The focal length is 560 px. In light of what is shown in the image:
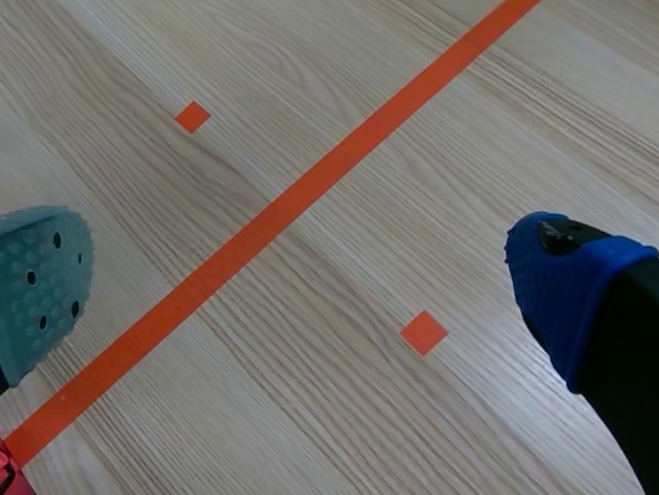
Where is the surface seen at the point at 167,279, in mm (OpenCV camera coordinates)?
(-99, 19, 348)

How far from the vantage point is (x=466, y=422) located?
0.30 m

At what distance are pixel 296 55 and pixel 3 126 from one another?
22.0 cm

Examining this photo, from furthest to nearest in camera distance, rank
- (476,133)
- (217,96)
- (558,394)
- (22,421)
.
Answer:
(217,96), (476,133), (22,421), (558,394)

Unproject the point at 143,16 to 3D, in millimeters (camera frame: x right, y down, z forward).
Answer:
(-147, -183, 436)

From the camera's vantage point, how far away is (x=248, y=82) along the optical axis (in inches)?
15.75

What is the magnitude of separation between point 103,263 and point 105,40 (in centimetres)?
18.9

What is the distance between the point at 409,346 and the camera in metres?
0.32

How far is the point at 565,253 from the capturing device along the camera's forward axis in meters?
0.10

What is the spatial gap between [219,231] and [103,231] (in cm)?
7.7

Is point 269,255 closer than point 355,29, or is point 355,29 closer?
point 269,255

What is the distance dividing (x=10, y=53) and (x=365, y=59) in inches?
10.96

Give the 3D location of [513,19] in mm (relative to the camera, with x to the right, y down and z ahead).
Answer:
(136, -168, 398)

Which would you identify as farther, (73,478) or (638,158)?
(638,158)

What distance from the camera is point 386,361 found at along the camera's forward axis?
315 mm

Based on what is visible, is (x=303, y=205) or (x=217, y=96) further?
(x=217, y=96)

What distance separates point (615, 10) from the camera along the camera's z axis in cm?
39.2

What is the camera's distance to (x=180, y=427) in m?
0.31

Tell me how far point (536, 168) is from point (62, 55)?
0.36m

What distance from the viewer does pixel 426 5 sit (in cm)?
41.1

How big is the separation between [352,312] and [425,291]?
44 millimetres

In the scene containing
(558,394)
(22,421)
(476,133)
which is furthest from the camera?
(476,133)

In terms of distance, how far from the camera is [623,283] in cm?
8.5
